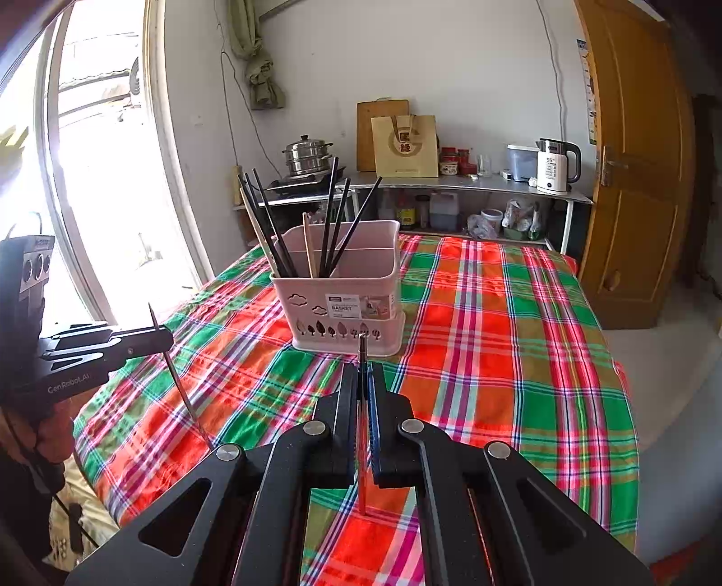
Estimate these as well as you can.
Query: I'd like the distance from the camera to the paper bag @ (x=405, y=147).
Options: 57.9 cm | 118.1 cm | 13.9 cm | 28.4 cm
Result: 118.1 cm
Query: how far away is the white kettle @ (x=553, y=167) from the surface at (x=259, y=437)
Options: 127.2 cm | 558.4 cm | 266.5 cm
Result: 127.2 cm
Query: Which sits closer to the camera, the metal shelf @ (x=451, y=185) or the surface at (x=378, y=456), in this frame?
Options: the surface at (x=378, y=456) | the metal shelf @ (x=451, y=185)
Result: the surface at (x=378, y=456)
